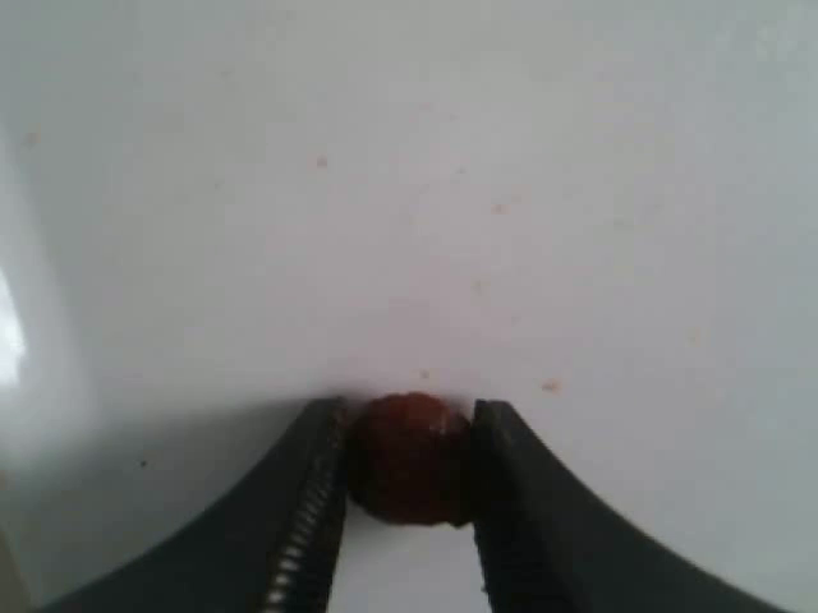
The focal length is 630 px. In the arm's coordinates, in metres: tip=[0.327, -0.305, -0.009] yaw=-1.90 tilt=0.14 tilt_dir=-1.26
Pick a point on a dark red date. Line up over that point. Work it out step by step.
Dark red date: at (405, 456)
Going straight down, the gripper lands at: (415, 445)
Error right in the picture ~ -0.004 m
Error up in the picture ~ 0.006 m
Picture right, in the arm's axes = (cos(yaw), sin(yaw)) = (cos(-1.90), sin(-1.90)) = (-0.323, -0.946)
Picture up, in the arm's axes = (-sin(yaw), cos(yaw)) = (0.946, -0.323)
Move = error right * picture right + error up * picture up = -0.004 * (-0.323, -0.946) + 0.006 * (0.946, -0.323) = (0.007, 0.002) m
New position = tip + move = (0.327, -0.305) + (0.007, 0.002) = (0.334, -0.303) m
Length of the move = sqrt(0.007**2 + 0.002**2) = 0.007 m
Lined up before the move (within 0.02 m)? 0.007 < 0.02, so yes
